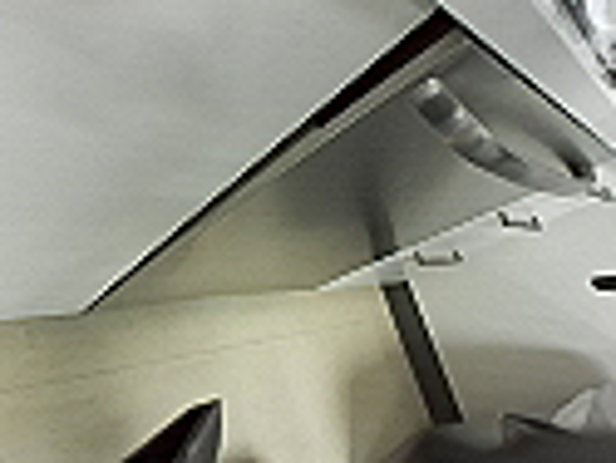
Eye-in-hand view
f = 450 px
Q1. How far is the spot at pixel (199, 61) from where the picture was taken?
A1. 303mm

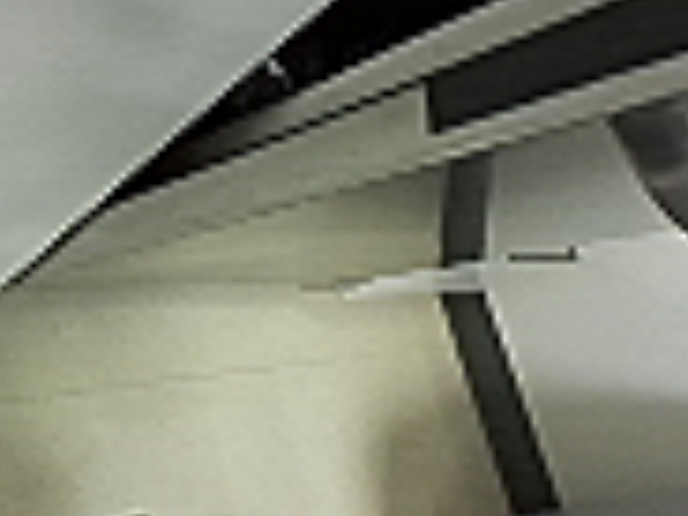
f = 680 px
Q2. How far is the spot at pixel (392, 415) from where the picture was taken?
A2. 1365mm

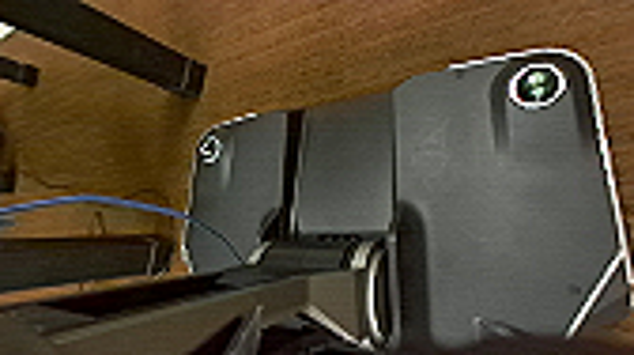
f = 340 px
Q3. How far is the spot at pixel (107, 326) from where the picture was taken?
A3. 174mm

